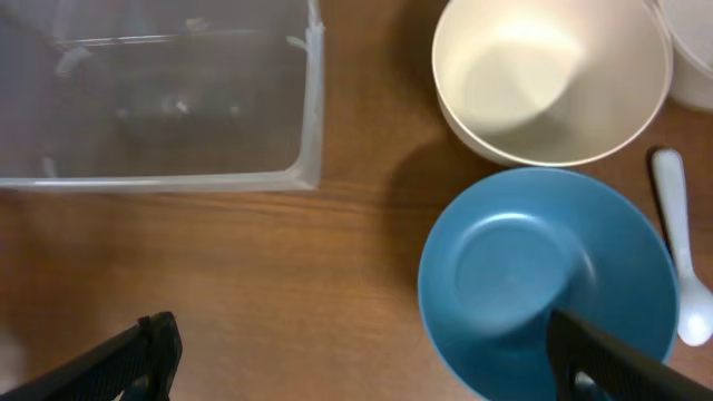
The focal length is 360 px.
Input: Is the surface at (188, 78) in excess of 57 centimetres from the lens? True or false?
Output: false
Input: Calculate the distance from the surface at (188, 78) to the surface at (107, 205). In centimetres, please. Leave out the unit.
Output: 14.8
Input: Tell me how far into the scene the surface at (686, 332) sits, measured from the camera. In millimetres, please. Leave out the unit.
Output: 279
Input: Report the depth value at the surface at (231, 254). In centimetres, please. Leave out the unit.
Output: 32.9
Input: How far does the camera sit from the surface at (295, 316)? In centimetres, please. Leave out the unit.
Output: 31.5
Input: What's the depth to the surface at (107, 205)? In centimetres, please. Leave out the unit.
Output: 34.9
